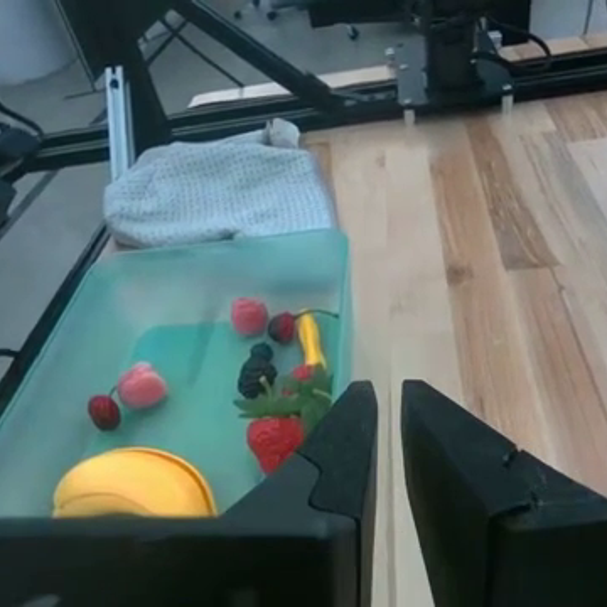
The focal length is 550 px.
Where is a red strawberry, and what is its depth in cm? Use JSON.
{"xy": [275, 432], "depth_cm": 25.5}
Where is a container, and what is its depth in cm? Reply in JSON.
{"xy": [152, 302], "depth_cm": 42.0}
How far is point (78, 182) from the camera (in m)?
0.71
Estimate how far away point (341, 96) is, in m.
0.64
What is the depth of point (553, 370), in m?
0.34
